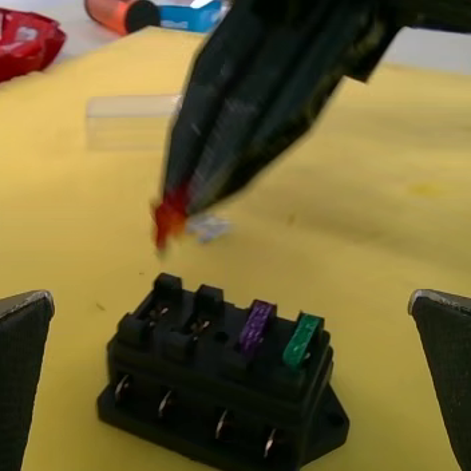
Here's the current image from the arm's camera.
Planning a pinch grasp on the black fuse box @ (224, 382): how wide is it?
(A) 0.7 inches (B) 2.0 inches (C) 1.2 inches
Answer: (B) 2.0 inches
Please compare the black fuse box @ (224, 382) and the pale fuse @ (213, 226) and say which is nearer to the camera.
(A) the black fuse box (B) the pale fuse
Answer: (A) the black fuse box
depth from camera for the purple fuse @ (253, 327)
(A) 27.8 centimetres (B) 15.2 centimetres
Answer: (B) 15.2 centimetres
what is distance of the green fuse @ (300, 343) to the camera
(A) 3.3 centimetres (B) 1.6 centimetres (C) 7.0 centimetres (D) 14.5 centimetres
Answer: (D) 14.5 centimetres
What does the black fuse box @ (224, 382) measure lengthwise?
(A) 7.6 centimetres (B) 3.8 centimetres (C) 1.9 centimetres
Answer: (A) 7.6 centimetres
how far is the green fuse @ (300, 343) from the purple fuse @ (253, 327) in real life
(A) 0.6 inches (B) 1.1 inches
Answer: (A) 0.6 inches
